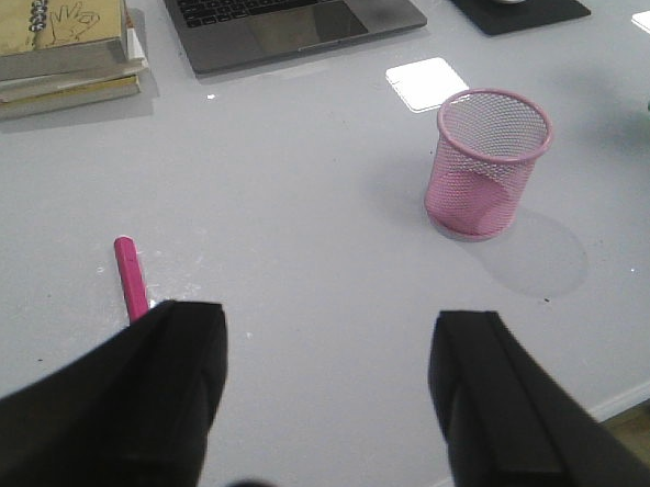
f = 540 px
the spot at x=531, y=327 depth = 42 centimetres.
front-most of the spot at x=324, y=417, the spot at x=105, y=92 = The spot at x=324, y=417.
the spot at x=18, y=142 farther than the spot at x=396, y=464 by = 19 centimetres.
